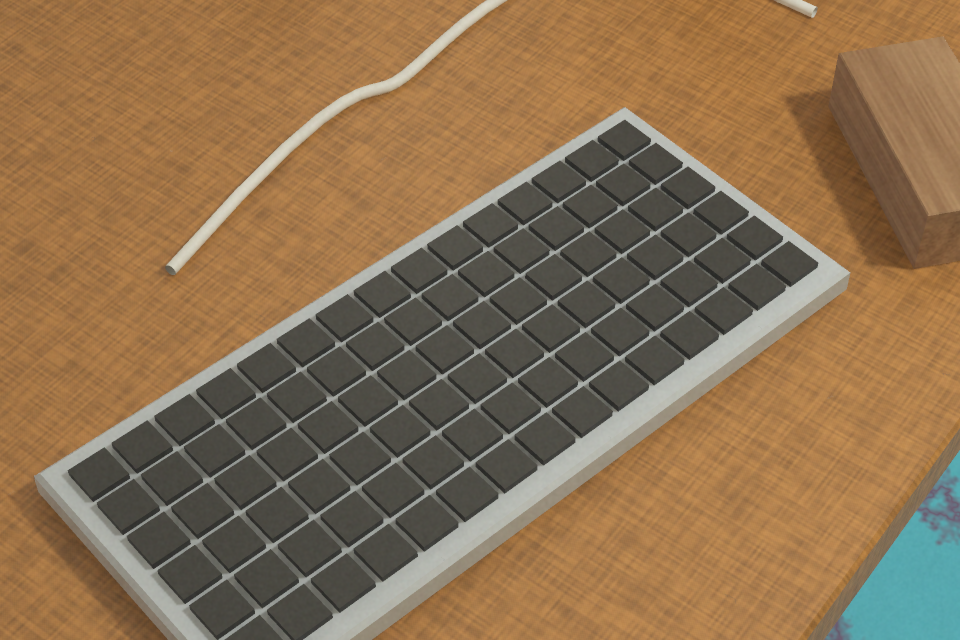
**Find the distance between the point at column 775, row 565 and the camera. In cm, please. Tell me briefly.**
Roughly 66.2 centimeters from the viewpoint.

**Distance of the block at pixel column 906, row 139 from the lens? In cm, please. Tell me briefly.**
76.0 centimeters or so.

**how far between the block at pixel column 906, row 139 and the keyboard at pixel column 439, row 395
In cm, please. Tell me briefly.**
~22.8 centimeters

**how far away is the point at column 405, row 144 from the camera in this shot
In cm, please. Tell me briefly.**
Approximately 80.4 centimeters.

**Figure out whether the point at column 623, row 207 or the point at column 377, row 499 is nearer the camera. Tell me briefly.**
It's the point at column 377, row 499.

